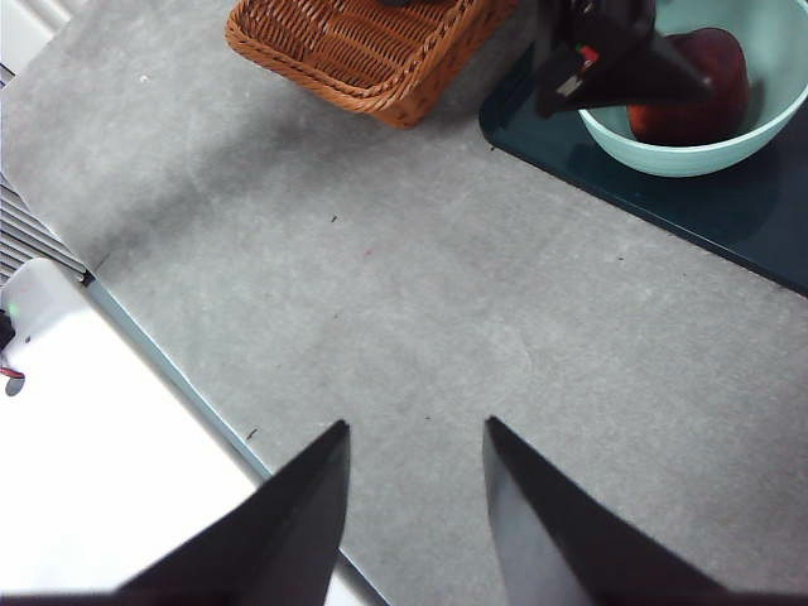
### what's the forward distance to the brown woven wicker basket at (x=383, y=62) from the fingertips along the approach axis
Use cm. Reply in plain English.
37.0 cm.

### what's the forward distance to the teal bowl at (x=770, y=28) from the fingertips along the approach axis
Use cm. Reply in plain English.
23.0 cm.

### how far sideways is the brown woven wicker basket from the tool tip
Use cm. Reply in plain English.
Approximately 2.4 cm left.

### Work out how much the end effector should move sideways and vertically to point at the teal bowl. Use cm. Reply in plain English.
Adjust 18.9 cm right and 9.8 cm up.

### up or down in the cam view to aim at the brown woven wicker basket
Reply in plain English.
The gripper should go up.

